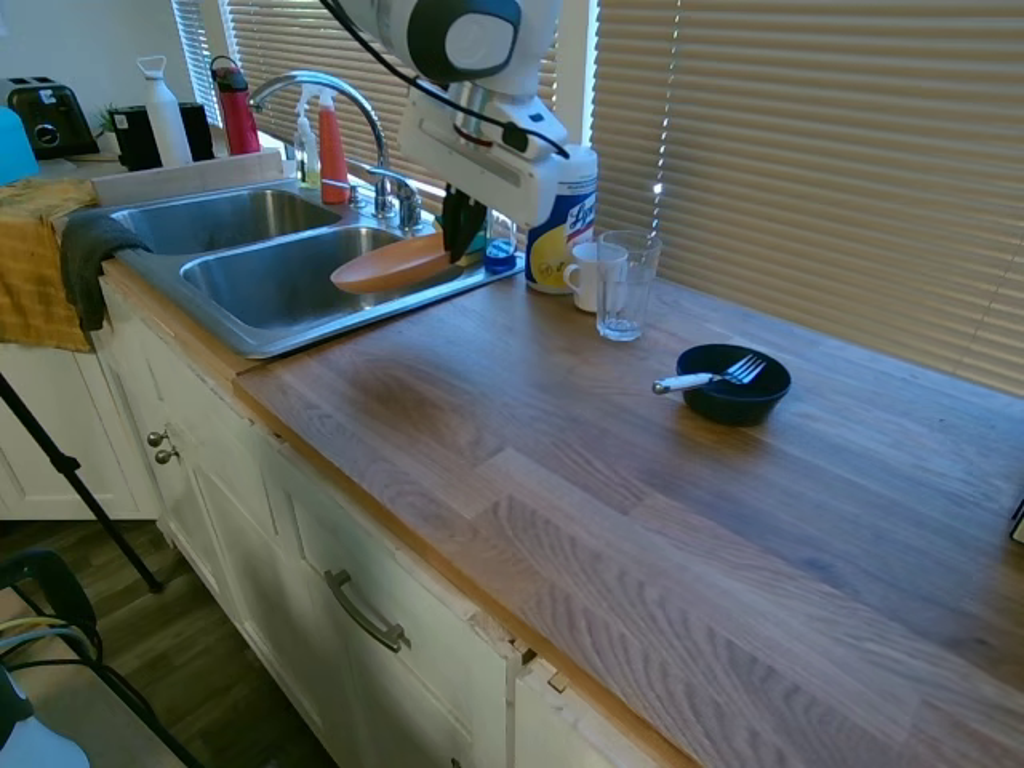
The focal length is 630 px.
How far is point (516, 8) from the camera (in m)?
0.544
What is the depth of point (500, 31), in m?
0.543
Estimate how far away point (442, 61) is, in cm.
53.3
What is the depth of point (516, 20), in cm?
54.9
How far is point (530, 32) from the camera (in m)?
0.583
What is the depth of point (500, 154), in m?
0.659
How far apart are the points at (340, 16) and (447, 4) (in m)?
0.149
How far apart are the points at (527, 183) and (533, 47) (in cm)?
12.5
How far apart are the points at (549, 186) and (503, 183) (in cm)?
5.1
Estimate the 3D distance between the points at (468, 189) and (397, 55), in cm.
17.4
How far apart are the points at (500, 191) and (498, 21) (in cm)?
17.7
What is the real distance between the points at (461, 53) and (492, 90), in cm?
8.1
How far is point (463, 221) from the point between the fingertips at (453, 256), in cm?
5.9
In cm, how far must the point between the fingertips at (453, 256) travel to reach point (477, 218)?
6.7
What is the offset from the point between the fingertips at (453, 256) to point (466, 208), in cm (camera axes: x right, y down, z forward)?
2.0, -4.3, -5.9
